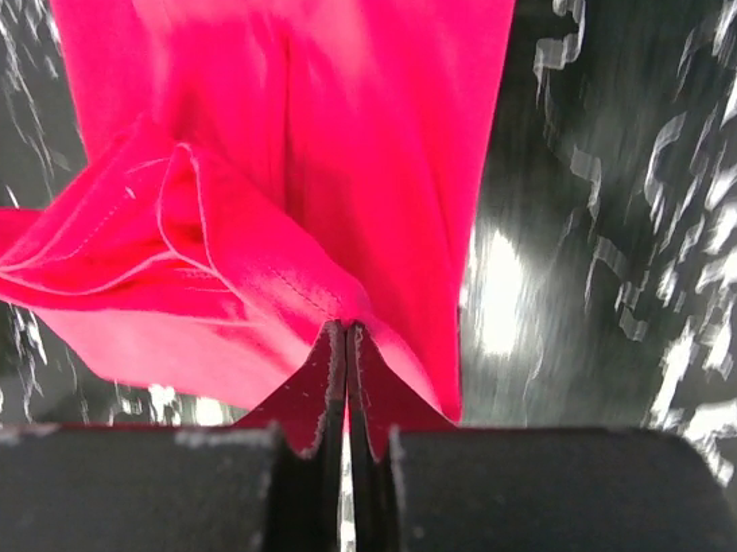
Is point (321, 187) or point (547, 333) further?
point (547, 333)

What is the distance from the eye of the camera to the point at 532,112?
0.714 feet

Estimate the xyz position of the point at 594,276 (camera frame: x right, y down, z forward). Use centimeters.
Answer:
(10.1, 0.0, 23.9)

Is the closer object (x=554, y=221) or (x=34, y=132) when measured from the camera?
(x=554, y=221)

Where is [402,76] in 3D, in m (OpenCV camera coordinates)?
(0.014, -0.081, 0.212)

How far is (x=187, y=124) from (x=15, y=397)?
0.924ft

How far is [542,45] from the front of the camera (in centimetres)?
20.7

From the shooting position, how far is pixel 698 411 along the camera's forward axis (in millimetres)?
253

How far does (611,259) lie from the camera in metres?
0.234

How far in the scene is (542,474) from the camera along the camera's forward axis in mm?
33

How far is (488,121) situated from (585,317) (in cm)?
10.2

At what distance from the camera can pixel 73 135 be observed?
0.908ft

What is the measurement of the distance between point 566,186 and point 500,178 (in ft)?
0.091

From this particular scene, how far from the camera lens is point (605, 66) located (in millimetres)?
205

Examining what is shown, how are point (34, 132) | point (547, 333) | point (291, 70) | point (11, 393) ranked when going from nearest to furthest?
point (291, 70), point (547, 333), point (34, 132), point (11, 393)

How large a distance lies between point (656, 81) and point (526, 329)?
11.9 cm

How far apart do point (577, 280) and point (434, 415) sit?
0.593 feet

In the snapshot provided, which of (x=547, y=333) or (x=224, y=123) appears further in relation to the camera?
(x=547, y=333)

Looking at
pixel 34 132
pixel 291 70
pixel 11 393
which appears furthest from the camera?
pixel 11 393

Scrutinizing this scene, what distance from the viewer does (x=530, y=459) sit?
0.033m

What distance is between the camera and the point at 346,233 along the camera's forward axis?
230 mm

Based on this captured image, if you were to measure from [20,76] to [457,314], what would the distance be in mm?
261

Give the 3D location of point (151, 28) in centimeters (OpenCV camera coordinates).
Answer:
(-9.7, -11.1, 23.0)
